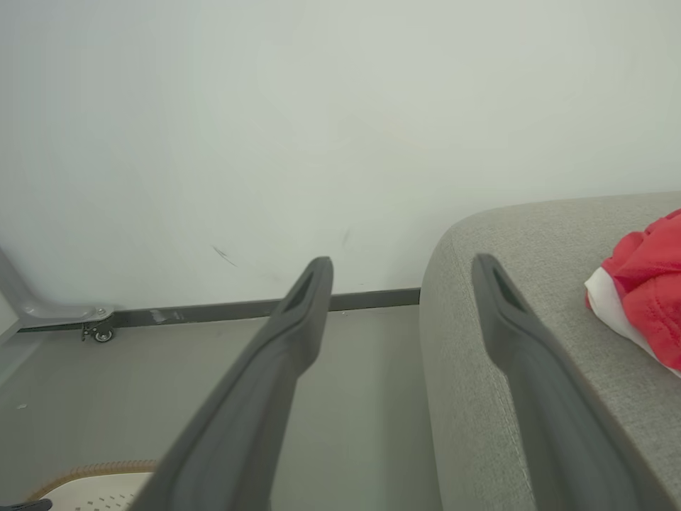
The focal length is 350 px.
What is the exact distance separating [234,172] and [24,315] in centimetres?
61.7

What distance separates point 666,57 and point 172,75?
815mm

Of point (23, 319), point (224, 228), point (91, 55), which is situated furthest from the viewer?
point (23, 319)

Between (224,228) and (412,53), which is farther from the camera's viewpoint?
(224,228)

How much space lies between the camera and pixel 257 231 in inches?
29.87

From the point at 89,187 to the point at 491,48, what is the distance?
30.68 inches

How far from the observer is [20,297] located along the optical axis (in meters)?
0.859

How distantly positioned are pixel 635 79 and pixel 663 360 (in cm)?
59.2

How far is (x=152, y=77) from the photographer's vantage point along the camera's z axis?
23.92 inches

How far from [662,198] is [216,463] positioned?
0.516m

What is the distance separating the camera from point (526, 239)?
0.345 meters

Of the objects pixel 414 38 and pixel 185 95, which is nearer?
pixel 414 38

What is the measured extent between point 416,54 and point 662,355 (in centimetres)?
53.5

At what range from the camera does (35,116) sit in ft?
2.167

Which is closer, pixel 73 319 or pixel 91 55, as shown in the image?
pixel 91 55

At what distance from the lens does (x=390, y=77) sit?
0.569m

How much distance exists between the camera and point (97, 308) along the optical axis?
88.0 centimetres

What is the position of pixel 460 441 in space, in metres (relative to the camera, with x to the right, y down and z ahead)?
(0.096, 0.151, 0.275)

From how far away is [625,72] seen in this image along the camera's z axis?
0.520m

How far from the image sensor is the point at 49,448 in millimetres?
665

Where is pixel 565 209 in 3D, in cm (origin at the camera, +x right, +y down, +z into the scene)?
(26.6, -5.4, 38.7)

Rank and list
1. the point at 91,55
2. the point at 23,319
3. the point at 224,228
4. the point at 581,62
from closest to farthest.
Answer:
the point at 581,62 < the point at 91,55 < the point at 224,228 < the point at 23,319

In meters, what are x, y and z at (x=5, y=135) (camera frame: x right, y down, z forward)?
(-0.614, -0.220, 0.685)
